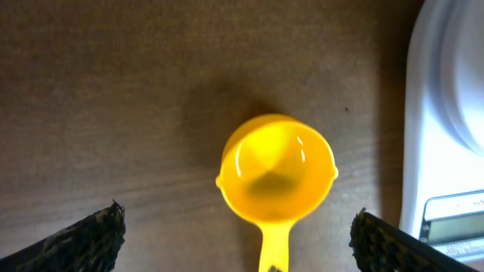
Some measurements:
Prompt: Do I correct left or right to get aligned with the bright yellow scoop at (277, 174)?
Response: Going by the photo, right.

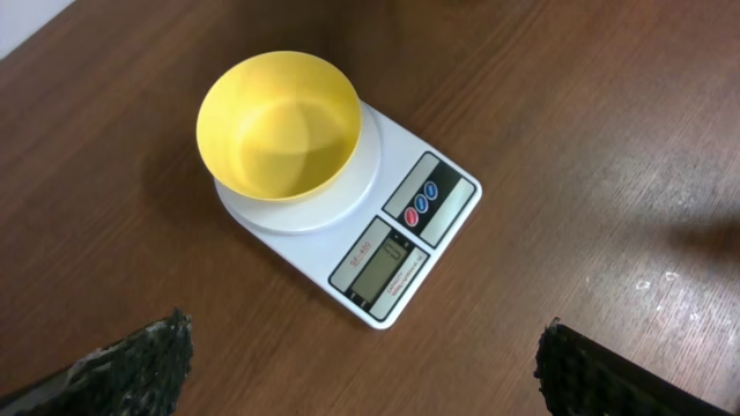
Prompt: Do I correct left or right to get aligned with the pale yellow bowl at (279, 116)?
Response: Going by the photo, left.

